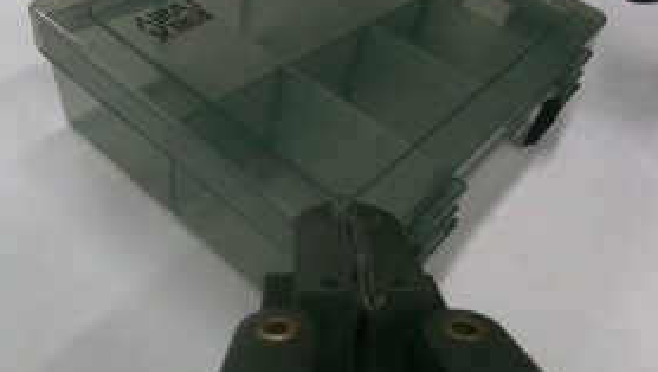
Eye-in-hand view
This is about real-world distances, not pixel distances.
- Checking: how far is the spot at (183, 368) from the spot at (237, 268)?
- 3.5cm
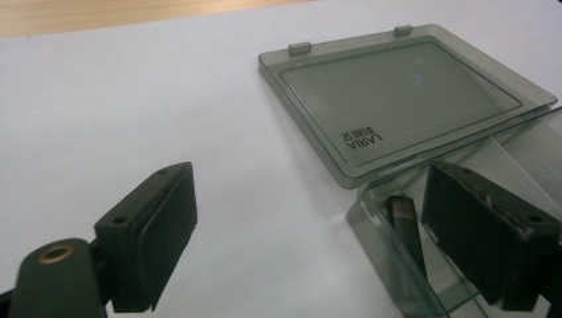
- Checking: how far is the spot at (165, 219) from the spot at (225, 217)?
- 9.8cm
